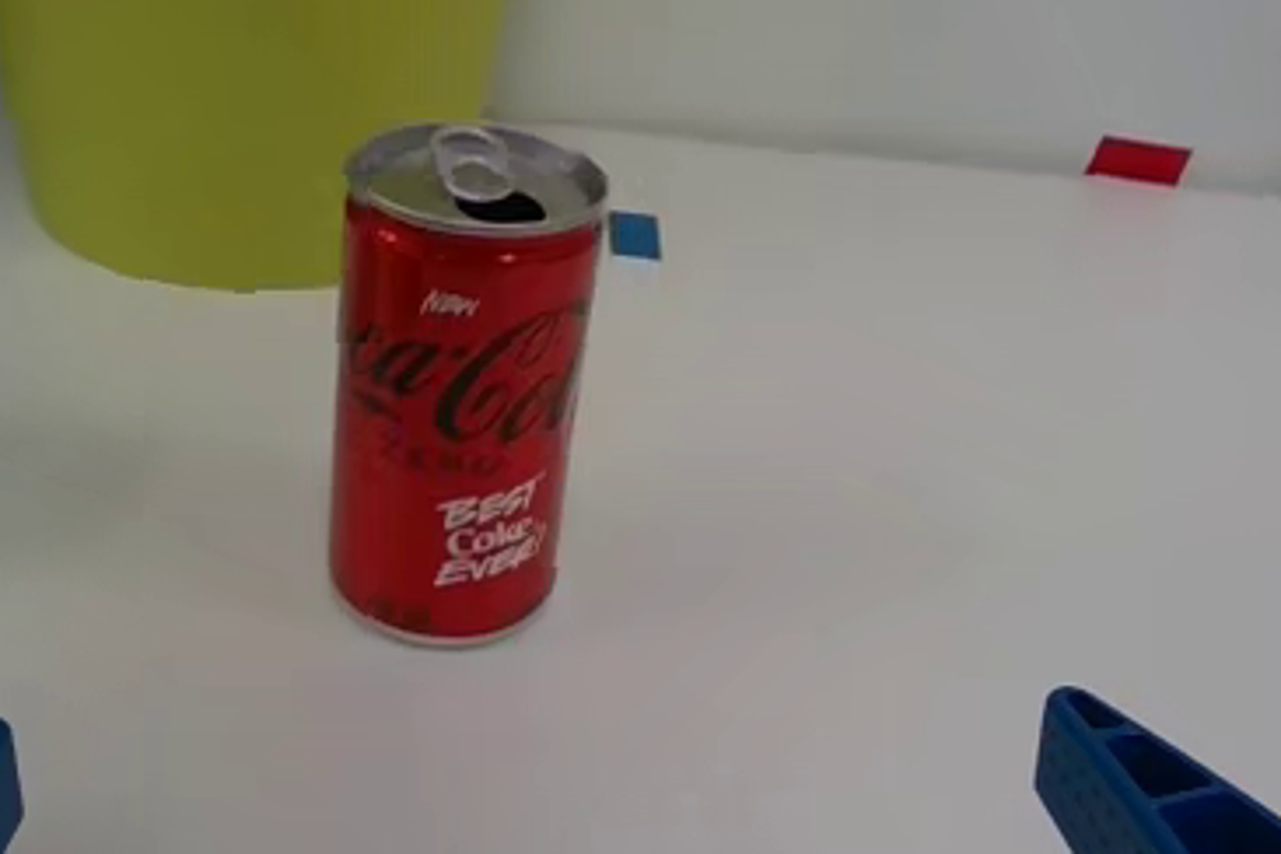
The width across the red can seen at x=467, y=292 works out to 4.8 centimetres.
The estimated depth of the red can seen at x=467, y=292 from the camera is 25.9 centimetres.
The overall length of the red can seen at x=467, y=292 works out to 11.2 centimetres.
